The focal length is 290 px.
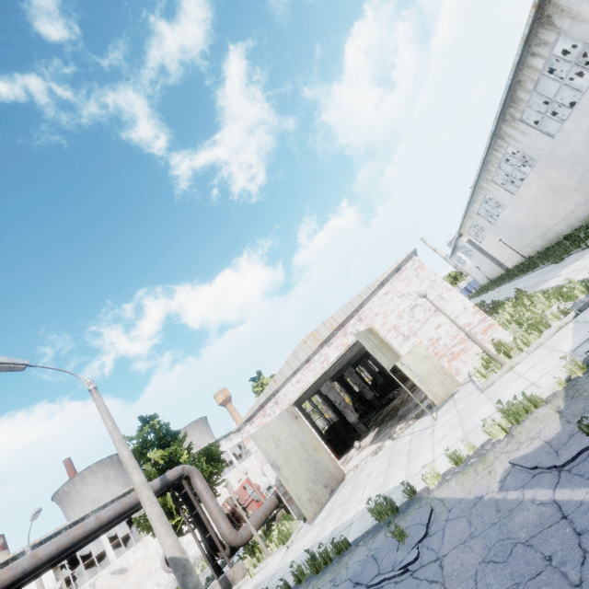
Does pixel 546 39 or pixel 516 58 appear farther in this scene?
pixel 516 58

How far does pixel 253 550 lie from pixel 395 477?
10404 mm

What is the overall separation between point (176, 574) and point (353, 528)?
5175mm

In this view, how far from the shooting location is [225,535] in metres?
13.2

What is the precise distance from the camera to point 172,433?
54.5ft

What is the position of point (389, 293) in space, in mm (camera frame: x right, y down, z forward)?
(4222, -61, 13055)

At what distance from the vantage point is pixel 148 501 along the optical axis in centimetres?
905

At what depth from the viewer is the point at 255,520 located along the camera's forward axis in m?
14.6

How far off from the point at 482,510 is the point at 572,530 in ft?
5.16

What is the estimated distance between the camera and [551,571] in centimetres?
299

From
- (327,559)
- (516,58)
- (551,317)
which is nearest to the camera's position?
(327,559)

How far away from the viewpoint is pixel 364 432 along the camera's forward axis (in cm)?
1828

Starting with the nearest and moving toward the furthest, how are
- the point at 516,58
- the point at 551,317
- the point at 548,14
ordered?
1. the point at 551,317
2. the point at 548,14
3. the point at 516,58

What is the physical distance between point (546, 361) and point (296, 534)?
10.8m

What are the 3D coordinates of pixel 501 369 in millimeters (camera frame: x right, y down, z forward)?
(6528, 2370, 9305)

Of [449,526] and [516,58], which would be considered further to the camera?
[516,58]

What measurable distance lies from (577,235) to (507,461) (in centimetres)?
2060

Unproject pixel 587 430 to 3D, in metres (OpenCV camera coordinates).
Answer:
(3.92, 1.81, 3.94)

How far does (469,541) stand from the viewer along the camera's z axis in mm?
4199

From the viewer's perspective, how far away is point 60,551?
9273 mm

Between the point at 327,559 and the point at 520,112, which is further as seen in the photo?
the point at 520,112

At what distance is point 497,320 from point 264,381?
69.6ft

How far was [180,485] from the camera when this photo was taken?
14492 millimetres
